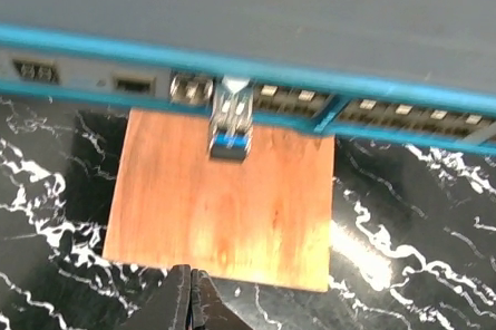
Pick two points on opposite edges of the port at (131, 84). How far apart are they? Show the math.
True size ≈ 1.6 cm
Edges: (112, 84), (153, 86)
Size in pixels = sqrt((153 - 112)^2 + (86 - 84)^2) = 41 px
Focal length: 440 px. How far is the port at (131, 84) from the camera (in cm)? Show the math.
Distance = focal length * true size / size in pixels = 440 * 1.6 / 41 = 17.2 cm
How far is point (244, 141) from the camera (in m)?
0.15
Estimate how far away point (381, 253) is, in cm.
45.9
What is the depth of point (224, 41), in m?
0.14
